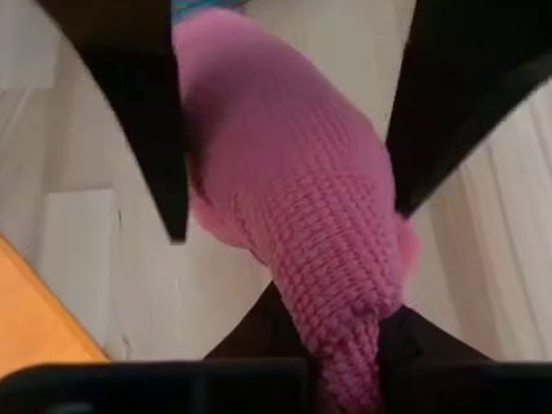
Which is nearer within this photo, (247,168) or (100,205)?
(247,168)

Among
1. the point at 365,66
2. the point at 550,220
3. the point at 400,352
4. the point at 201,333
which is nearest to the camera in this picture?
the point at 400,352

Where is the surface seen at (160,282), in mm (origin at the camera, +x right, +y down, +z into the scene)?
(-68, 45, 252)

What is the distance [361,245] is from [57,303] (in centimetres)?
22.5

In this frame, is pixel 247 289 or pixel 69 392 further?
pixel 247 289

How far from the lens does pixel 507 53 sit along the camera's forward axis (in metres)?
0.095

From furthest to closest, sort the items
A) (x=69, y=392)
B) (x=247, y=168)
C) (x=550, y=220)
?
(x=550, y=220) > (x=247, y=168) > (x=69, y=392)

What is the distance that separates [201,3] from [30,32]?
0.418ft

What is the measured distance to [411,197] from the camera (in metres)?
0.121

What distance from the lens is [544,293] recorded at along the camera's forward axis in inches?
9.98

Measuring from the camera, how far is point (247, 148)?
0.090 metres

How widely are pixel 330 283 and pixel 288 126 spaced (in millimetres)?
35

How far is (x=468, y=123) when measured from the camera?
106mm

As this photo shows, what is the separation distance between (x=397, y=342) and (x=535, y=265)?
24.3 centimetres

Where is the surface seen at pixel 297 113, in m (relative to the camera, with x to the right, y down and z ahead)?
(0.005, -0.020, 0.092)

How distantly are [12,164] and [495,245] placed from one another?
314mm

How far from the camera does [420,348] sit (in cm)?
6.2

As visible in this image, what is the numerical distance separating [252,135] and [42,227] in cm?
22.1

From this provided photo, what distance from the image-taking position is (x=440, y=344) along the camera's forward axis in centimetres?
6.3

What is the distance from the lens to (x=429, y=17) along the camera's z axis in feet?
0.379

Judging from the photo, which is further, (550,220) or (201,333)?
(550,220)

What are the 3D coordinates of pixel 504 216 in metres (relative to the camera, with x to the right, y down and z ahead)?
(0.149, 0.006, 0.269)

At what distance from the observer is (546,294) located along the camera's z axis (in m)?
0.253
